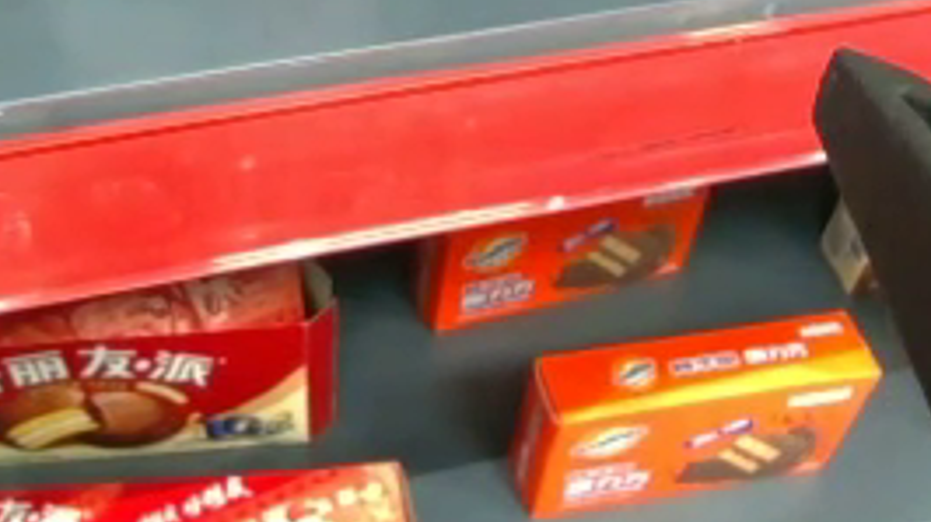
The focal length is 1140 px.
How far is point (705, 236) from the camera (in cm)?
74.6
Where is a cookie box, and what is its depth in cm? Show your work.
Pixel: (719, 408)
Endpoints: (515, 441), (871, 387)
Apparent size = sqrt((871 - 515)**2 + (441 - 387)**2) = 360 px
True size ~ 18.4 cm
Distance from the camera = focal length * true size / apparent size = 1140 * 18.4 / 360 = 58.3 cm
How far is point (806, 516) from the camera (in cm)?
61.7
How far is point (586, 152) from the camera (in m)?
0.28
